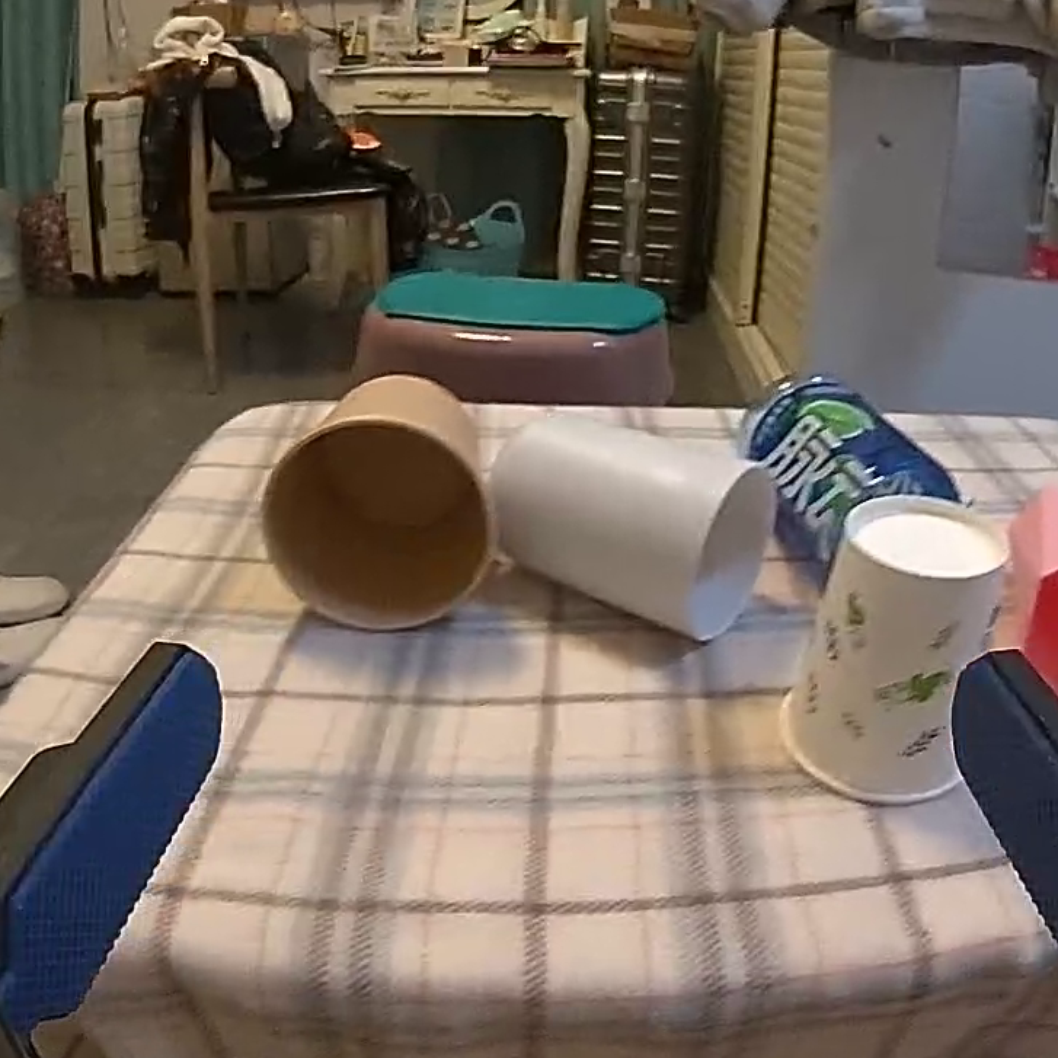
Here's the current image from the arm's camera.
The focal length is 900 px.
Operator: Is the plain white cup at (661, 530) under 4 centimeters across? Write 1 for yes and 0 for no.
Robot: 0
Operator: If the robot picked up the plain white cup at (661, 530), would it need to carry it left or right to reach the beige cup at (379, 530)?
Robot: left
